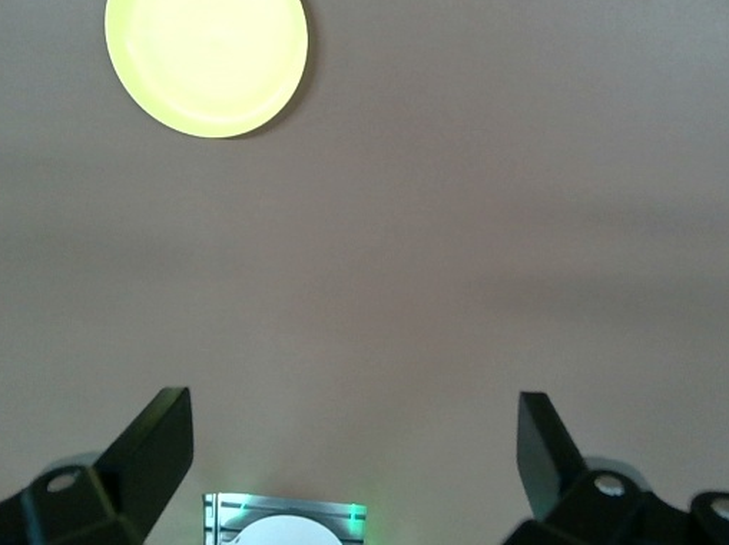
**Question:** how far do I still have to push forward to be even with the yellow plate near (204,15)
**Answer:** 37.0 centimeters

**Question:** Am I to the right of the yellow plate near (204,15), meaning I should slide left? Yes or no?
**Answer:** yes

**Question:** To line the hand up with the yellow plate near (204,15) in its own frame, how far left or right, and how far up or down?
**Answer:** 16.4 centimeters to the left, 19.3 centimeters up

